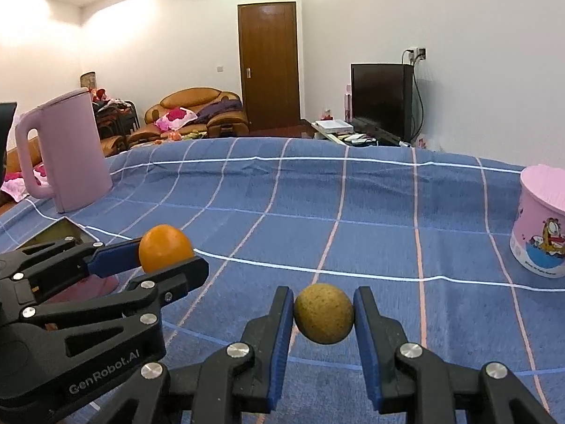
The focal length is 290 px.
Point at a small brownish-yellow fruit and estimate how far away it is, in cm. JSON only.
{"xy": [323, 311], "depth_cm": 11.0}
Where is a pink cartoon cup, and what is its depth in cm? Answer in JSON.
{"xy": [561, 209], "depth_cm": 18.1}
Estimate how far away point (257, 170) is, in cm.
38.5
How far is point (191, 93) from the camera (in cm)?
339.0
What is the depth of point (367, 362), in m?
0.080
